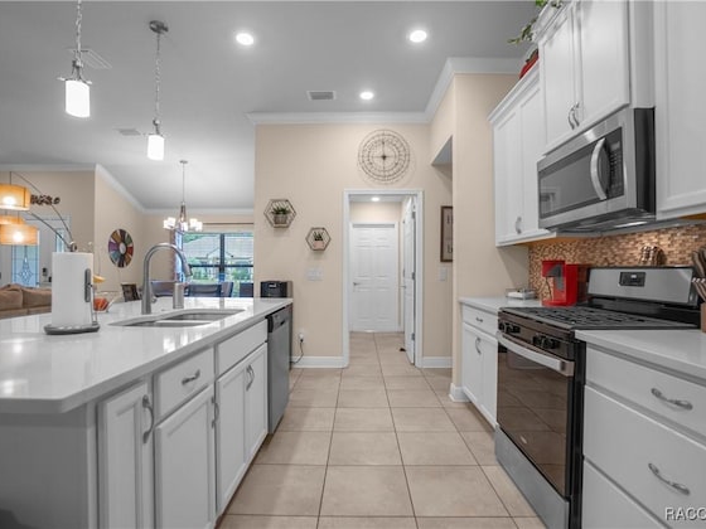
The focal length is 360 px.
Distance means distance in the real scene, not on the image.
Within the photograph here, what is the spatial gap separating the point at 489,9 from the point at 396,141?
5.68 feet

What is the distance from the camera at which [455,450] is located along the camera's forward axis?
7.29 ft

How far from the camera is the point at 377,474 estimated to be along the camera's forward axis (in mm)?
1966

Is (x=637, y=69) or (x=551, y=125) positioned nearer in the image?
(x=637, y=69)

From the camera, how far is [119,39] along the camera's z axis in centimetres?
288

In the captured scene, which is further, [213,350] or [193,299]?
[193,299]

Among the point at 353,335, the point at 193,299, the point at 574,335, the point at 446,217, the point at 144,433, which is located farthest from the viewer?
the point at 353,335

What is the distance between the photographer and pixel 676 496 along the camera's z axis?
3.23 ft

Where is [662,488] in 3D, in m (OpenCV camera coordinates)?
(0.88, 0.64, 1.02)

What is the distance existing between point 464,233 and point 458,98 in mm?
1182

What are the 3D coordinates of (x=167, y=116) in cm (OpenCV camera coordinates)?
(-229, -182, 443)

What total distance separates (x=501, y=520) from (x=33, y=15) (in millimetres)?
4348

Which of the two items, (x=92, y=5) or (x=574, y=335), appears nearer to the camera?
(x=574, y=335)

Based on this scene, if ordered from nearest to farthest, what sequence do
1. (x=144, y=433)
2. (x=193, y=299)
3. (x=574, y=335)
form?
(x=144, y=433)
(x=574, y=335)
(x=193, y=299)

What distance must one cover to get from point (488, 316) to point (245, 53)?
2876 mm

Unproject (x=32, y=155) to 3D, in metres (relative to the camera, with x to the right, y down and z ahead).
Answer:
(-5.38, -1.83, 6.04)

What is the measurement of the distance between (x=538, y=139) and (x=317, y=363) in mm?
3067

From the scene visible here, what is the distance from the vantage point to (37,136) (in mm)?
5208

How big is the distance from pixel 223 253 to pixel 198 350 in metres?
8.38

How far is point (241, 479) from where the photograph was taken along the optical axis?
1.75 metres

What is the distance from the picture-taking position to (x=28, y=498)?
748 millimetres

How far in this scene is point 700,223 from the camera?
1500 mm

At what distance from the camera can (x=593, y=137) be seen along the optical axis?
5.51 feet
